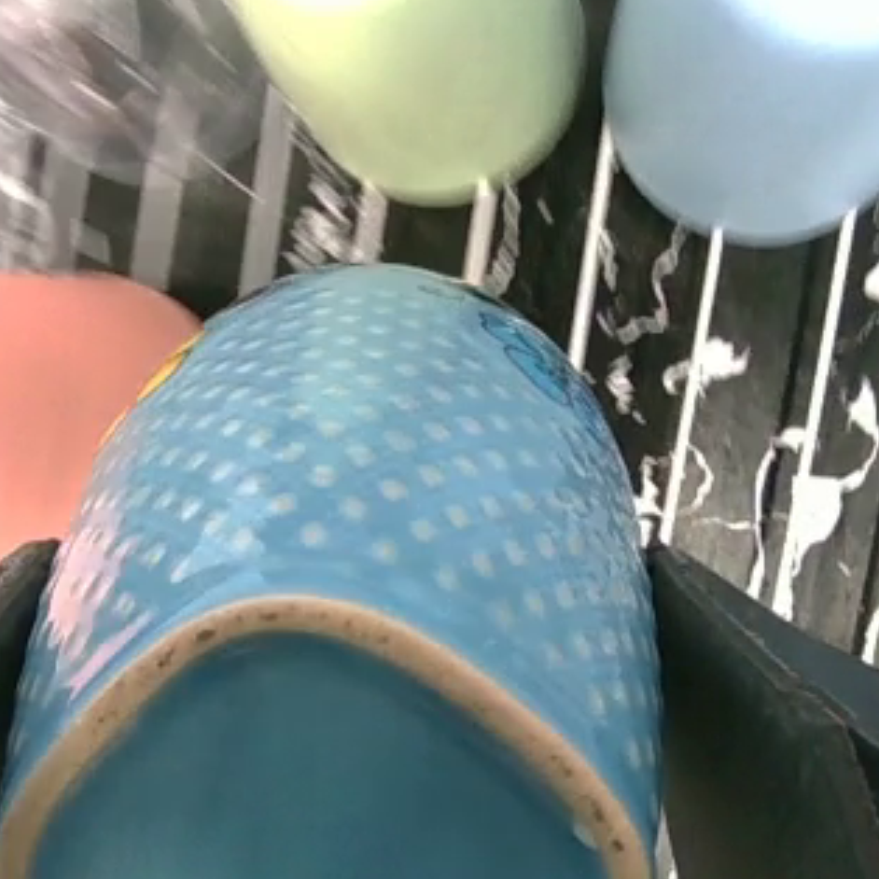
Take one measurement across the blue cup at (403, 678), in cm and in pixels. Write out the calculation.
Real size ≈ 6.1 cm
Opposite edges: (23, 678), (656, 678)
Size in the image = 656 − 23 = 633 px
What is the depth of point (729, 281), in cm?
30.0
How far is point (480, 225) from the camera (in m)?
0.311
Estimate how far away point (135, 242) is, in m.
0.328
